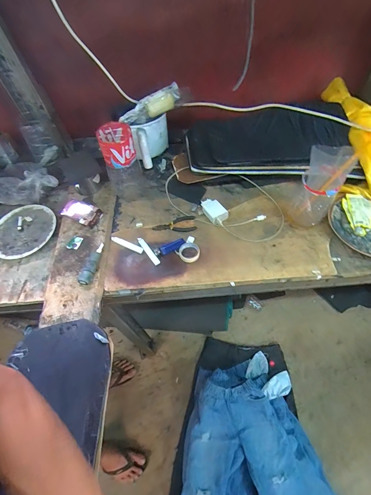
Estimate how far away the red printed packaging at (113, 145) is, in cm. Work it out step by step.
Opposite edges: (110, 121), (122, 168)
Physical size across the view ≈ 11.9 cm
Size in the image = √((122 − 110)² + (168 − 121)²) = 49 px
Focal length ≈ 260 px
Distance = focal length × physical size / size in the image = 260 × 11.9 / 49 = 63.1 cm
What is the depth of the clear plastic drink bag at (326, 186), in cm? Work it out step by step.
Opposite edges: (337, 147), (303, 227)
Physical size across the view ≈ 20.8 cm
Size in the image = √((337 − 303)² + (227 − 147)²) = 87 px
Distance = focal length × physical size / size in the image = 260 × 20.8 / 87 = 62.2 cm
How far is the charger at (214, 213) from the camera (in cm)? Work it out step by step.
Opposite edges: (201, 201), (222, 222)
Physical size across the view ≈ 8.1 cm
Size in the image = √((222 − 201)² + (222 − 201)²) = 30 px
Distance = focal length × physical size / size in the image = 260 × 8.1 / 30 = 70.2 cm
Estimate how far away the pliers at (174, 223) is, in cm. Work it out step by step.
Opposite edges: (152, 227), (194, 220)
Physical size across the view ≈ 11.4 cm
Size in the image = √((194 − 152)² + (227 − 220)²) = 43 px
Distance = focal length × physical size / size in the image = 260 × 11.4 / 43 = 68.9 cm
